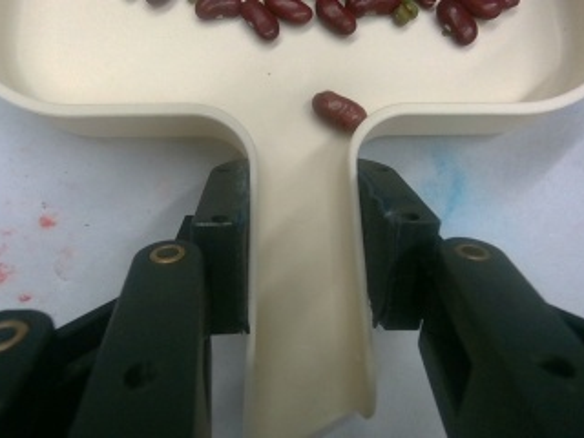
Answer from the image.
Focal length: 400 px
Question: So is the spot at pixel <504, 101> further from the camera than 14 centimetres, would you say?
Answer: No.

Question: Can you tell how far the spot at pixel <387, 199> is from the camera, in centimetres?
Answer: 7.2 centimetres.

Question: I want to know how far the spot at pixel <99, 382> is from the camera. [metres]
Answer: 0.040 metres.

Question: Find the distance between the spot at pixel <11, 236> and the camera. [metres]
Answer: 0.105 metres.

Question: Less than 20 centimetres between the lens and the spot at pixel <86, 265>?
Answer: Yes.

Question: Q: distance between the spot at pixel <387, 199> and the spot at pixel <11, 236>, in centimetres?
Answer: 10.0 centimetres.

